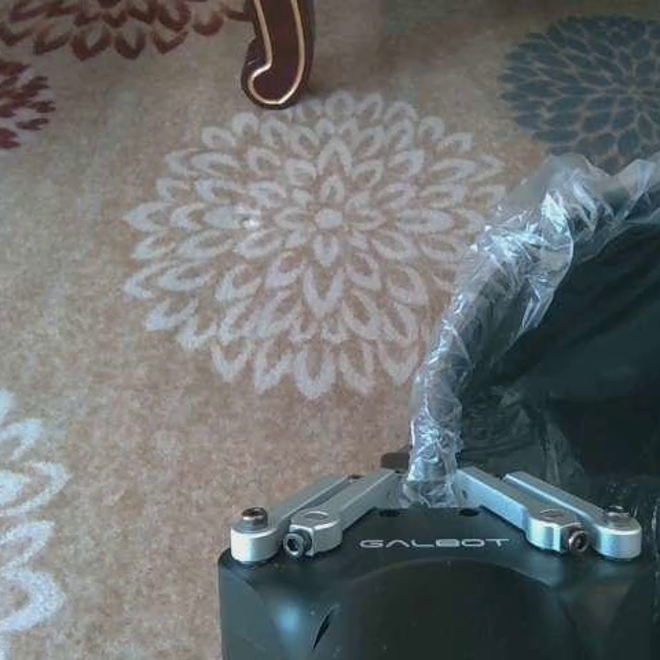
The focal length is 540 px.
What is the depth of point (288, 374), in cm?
52.3
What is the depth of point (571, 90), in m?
0.747
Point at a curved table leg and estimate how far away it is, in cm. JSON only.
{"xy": [279, 55], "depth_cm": 64.9}
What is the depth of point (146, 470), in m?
0.473
